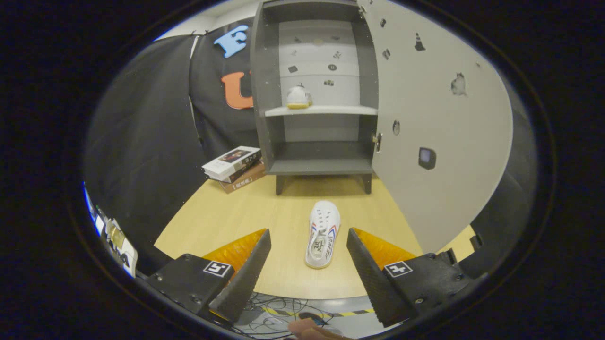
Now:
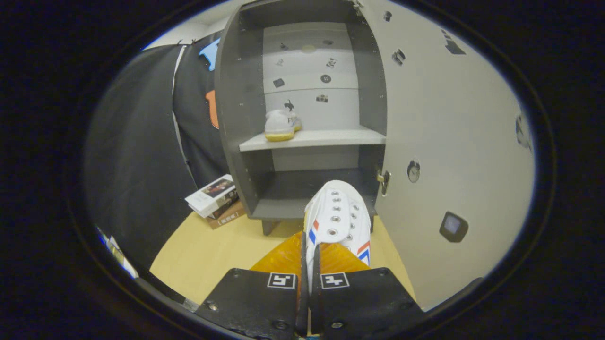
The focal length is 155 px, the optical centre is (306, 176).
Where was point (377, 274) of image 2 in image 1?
on the gripper
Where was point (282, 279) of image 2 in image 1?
on the gripper
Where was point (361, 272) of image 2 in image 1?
on the gripper
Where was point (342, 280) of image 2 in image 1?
on the gripper
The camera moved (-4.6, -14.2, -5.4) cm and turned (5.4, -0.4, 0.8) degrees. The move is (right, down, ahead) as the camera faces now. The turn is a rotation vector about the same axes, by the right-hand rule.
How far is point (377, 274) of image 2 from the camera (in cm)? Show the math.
Same point in image 1: it moves with the camera, so can't triangulate
Depth: about 6.5 cm
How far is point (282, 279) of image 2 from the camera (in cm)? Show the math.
Same point in image 1: it moves with the camera, so can't triangulate
Depth: about 6.5 cm
